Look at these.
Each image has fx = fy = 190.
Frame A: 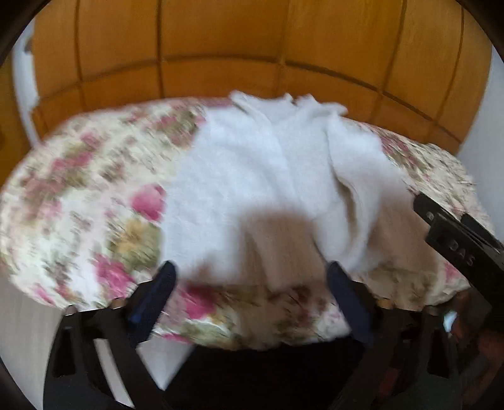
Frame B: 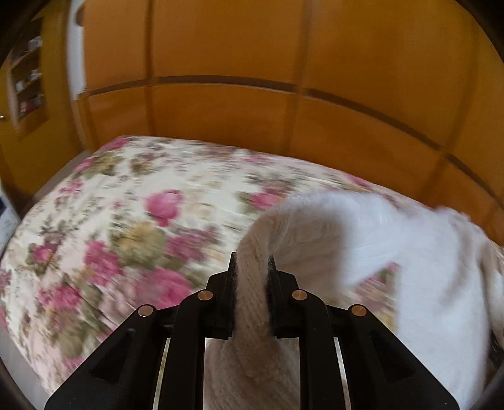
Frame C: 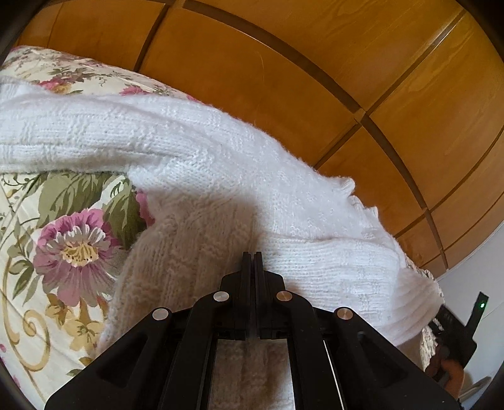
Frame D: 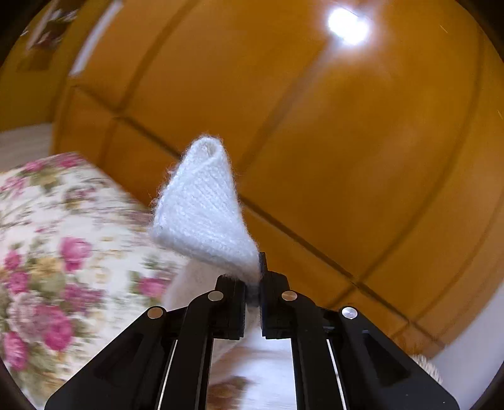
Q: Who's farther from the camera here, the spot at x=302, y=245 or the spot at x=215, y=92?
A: the spot at x=302, y=245
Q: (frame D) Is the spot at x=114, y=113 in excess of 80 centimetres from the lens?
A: no
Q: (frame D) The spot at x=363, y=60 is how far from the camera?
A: about 26.0 centimetres
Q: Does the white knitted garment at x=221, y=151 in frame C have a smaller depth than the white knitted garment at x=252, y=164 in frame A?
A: yes
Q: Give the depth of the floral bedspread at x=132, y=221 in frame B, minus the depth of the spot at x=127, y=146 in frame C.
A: 14.5 centimetres
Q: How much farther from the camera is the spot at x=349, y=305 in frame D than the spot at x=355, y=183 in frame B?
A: 12.6 centimetres
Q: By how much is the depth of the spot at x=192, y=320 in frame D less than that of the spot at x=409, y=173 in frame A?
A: 31.4 centimetres
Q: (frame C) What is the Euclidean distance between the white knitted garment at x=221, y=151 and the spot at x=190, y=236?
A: about 5.9 centimetres
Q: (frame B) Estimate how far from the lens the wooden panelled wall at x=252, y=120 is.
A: about 39.2 centimetres
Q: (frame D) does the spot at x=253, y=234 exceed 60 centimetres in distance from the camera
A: no
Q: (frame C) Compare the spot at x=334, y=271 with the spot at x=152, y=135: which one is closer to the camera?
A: the spot at x=152, y=135
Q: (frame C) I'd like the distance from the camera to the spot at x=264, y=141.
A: about 16.5 centimetres
